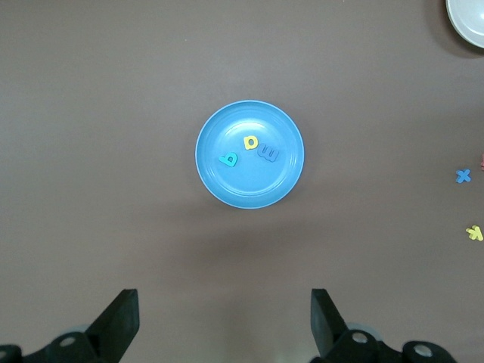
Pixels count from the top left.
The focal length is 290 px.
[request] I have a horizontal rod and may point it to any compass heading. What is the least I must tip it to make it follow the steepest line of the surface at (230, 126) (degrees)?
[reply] 9
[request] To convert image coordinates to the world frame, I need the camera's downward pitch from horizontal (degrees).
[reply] 81
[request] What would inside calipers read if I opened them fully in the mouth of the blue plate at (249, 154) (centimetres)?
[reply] 18.6
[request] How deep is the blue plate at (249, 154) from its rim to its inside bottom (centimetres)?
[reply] 1.8
